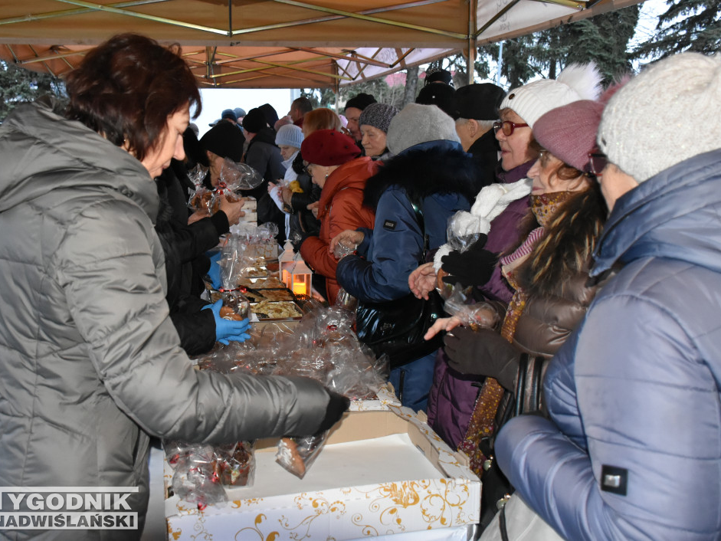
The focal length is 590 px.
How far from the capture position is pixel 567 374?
43.4 inches

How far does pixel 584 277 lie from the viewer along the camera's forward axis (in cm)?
162

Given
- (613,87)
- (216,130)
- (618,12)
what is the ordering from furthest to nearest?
(618,12)
(216,130)
(613,87)

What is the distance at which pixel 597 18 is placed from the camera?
15422 millimetres

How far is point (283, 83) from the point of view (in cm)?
1060

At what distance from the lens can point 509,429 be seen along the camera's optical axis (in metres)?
1.22

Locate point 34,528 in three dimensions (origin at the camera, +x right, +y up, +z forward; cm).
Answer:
(-71, -57, 130)

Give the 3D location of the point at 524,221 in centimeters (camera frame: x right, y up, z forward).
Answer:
(58, 18, 207)

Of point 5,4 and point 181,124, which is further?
point 5,4

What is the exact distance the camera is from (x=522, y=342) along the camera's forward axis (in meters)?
1.78

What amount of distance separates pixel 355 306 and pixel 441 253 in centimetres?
92

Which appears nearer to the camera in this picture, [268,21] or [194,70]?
[268,21]

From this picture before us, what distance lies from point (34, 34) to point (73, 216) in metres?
5.26

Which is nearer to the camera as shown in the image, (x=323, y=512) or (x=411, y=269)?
(x=323, y=512)

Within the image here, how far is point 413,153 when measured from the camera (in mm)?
2766

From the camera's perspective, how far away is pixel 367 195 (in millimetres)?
2857

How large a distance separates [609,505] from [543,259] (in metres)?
0.88

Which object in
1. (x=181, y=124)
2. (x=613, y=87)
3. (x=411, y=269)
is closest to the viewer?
(x=181, y=124)

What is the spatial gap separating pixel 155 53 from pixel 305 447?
3.72 feet

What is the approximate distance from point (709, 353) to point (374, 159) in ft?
11.0

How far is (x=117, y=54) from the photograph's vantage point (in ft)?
4.45

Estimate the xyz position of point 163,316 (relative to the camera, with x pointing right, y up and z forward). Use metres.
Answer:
(-0.40, -0.09, 1.19)

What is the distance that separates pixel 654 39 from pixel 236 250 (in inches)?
554
